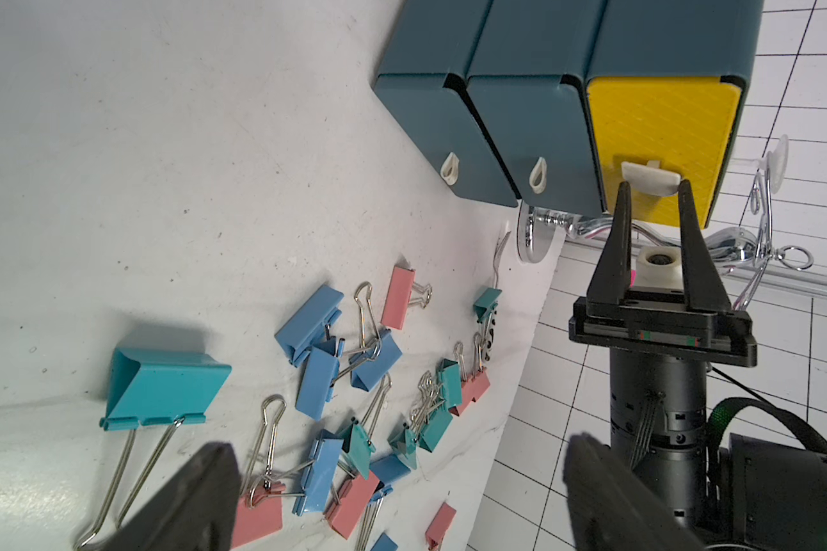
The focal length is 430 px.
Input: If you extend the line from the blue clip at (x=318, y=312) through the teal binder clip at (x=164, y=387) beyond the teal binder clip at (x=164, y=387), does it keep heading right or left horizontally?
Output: left
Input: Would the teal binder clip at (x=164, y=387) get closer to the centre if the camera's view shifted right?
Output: no
